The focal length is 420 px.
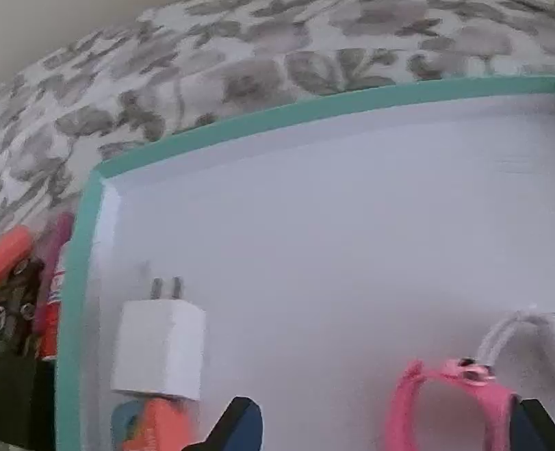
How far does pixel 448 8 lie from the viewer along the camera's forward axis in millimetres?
291

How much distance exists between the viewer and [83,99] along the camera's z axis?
0.36 m

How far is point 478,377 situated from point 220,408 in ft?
0.38

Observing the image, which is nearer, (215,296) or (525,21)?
(215,296)

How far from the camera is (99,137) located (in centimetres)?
31.8

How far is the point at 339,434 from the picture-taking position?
15.9 centimetres

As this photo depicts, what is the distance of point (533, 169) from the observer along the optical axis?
19.5cm

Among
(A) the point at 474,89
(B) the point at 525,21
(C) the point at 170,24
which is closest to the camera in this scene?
(A) the point at 474,89

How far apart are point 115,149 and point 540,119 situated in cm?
28.9

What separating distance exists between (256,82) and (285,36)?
6.4cm

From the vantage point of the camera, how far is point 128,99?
30.8 cm

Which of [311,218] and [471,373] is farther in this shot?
[311,218]

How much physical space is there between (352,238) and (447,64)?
0.464 feet

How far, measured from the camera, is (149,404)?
168 mm

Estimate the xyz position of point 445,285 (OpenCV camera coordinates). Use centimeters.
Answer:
(7.5, 2.7, 17.8)

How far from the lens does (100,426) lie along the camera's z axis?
19.2 cm

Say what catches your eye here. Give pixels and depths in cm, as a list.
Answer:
- pink watch [460, 442]: 14.2 cm
- white charger plug [159, 350]: 17.3 cm
- white watch [553, 356]: 13.2 cm

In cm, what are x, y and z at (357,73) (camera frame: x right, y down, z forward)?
(4.8, -10.1, 26.2)
